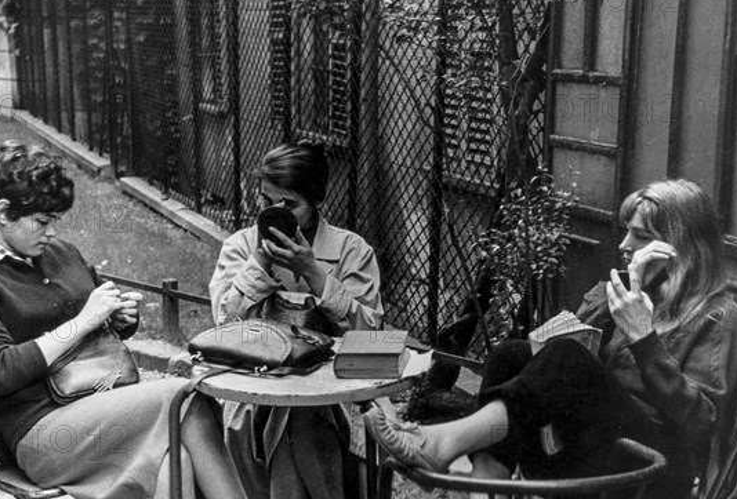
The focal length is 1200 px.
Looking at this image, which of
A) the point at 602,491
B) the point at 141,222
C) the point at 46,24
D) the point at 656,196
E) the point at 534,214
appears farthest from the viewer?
the point at 46,24

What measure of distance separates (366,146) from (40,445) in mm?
4536

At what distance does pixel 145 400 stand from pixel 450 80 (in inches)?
83.5

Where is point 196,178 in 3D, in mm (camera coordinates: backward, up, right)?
(-11375, 674, -1630)

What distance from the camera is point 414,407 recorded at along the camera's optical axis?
5778 mm

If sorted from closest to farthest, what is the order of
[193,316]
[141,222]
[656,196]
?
[656,196], [193,316], [141,222]

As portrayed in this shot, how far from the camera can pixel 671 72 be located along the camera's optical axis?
16.5ft

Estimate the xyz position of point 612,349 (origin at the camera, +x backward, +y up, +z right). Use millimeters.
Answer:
(-3874, -322, 784)

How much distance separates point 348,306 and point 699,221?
52.5 inches

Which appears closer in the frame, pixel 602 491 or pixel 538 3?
pixel 602 491

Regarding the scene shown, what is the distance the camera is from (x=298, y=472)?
4.18 meters

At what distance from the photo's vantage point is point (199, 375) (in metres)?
3.69

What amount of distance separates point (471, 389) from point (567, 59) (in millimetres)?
1682

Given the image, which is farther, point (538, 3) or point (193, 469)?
point (538, 3)

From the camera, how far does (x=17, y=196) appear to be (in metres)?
3.88

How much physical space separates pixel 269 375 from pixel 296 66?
18.3 feet

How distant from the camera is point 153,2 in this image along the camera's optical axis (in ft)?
40.7

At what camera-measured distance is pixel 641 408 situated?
3.47 metres

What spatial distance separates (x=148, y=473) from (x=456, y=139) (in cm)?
349

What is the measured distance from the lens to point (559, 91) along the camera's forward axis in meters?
5.89

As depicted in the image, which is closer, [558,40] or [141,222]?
[558,40]

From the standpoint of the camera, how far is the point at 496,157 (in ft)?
21.0

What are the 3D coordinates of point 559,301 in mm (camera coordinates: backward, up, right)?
(-5907, -254, 938)
